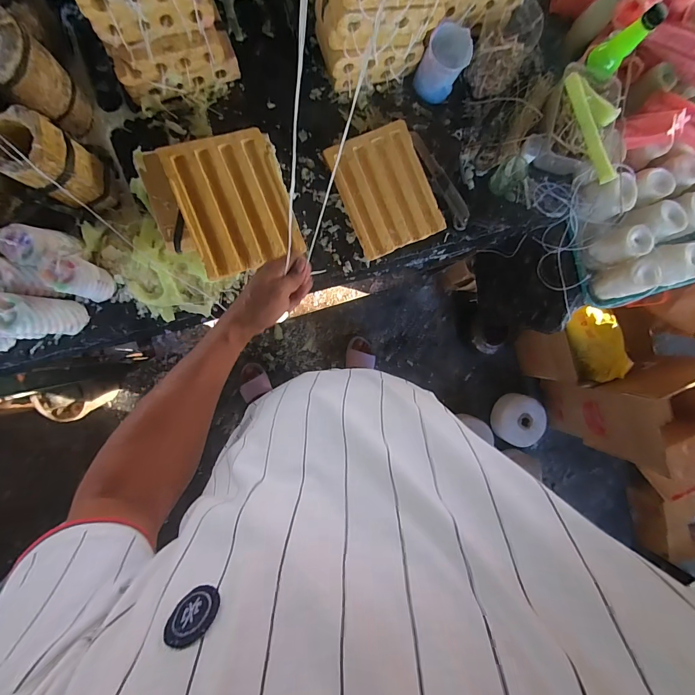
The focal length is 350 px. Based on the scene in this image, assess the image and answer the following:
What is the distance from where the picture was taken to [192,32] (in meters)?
0.523

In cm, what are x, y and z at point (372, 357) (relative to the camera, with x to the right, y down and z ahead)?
(10.3, 4.2, 146.8)

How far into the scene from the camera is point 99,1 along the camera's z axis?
46.2cm

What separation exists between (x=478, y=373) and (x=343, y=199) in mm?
1152

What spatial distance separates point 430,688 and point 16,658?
0.212m

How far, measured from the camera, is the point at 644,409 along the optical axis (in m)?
1.082

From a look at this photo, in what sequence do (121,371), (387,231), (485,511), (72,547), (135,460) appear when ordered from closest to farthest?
(485,511), (72,547), (135,460), (387,231), (121,371)

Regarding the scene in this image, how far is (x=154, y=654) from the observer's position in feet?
0.519

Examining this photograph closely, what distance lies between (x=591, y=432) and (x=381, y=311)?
0.946 metres

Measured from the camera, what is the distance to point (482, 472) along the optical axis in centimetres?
23.1

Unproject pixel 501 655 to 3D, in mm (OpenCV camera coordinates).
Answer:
(63, 126, 144)

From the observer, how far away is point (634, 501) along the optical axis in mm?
1590

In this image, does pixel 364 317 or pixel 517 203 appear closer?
pixel 517 203

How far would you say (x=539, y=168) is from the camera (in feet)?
2.314

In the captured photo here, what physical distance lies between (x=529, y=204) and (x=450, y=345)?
898mm

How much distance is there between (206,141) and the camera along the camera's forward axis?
1.867 ft

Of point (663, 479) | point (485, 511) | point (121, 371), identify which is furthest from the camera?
point (121, 371)

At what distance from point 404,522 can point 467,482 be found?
49 millimetres

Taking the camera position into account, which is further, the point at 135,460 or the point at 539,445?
the point at 539,445

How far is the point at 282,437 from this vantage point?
302mm

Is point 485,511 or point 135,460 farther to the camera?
point 135,460

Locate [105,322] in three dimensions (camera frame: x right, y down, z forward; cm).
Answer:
(-43.1, -4.4, 62.6)

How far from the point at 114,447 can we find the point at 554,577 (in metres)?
0.383
